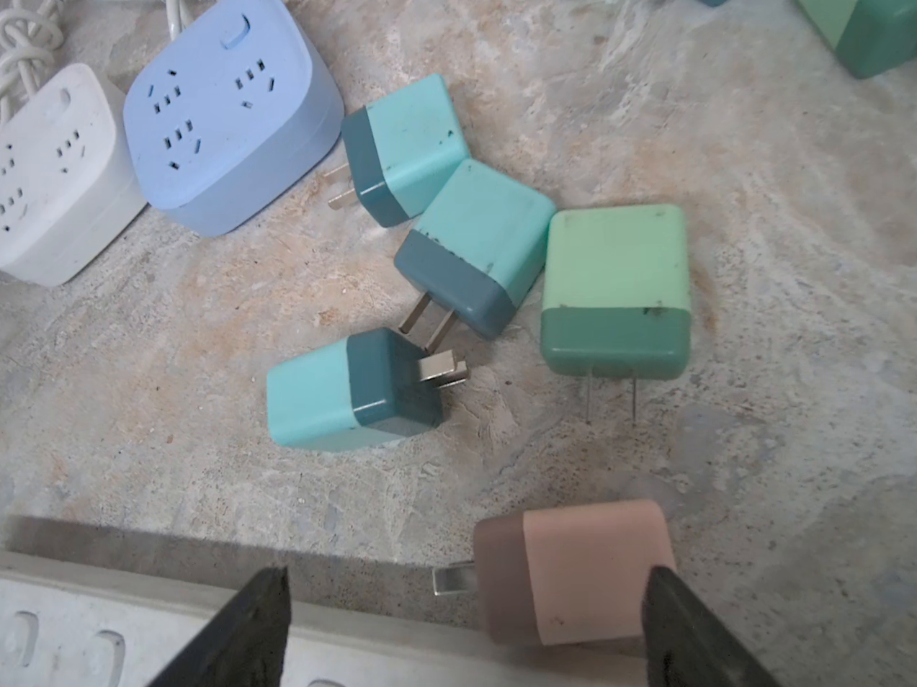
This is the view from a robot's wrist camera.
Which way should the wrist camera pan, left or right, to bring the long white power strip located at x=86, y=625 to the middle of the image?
Left
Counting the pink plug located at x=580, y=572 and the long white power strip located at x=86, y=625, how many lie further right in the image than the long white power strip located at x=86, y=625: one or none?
One
